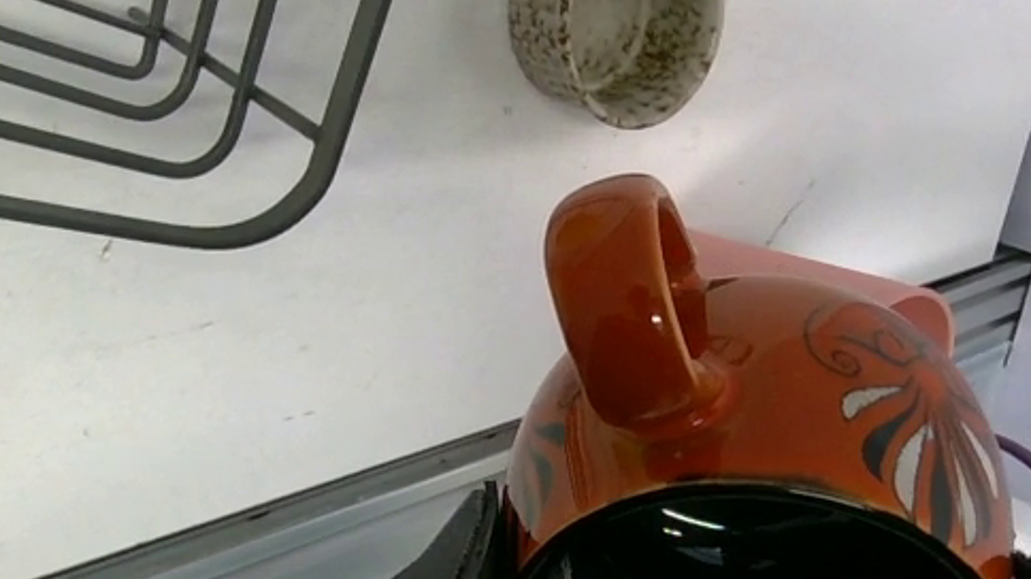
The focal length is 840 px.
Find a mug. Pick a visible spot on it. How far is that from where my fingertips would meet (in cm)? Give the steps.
Where the fingertips would meet: at (528, 509), depth ≈ 14.9 cm
Mug: at (757, 445), depth ≈ 10.3 cm
Ahead = object depth - fingertip depth = 10.3 - 14.9 = -4.6 cm
Right of the fingertips ≈ 3.0 cm
Down from the fingertips ≈ -1.3 cm
Distance = √(ahead² + right² + down²) = √((-4.6)² + 3.0² + (-1.3)²) = 5.6 cm
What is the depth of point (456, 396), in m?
0.358
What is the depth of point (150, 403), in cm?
28.2
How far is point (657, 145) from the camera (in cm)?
36.2
